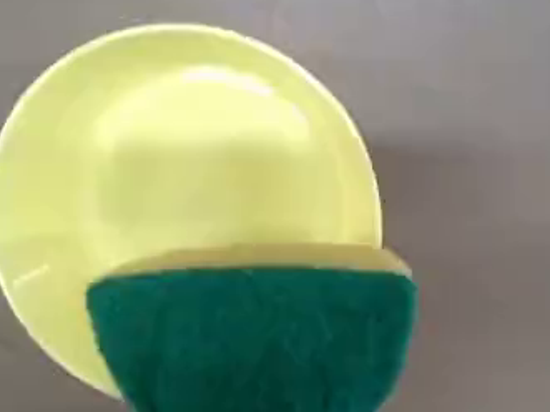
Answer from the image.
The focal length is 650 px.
In this image, the depth of the point at [158, 97] is roughly 22.5cm.
The distance of the point at [381, 331] from the point at [201, 143] is about 13.1cm.
Looking through the camera, the point at [230, 268] is about 11.6cm away.
The point at [228, 289] lies at roughly 11.5cm from the camera.
The actual distance between the point at [158, 97] and the point at [495, 70] is close to 11.8cm.
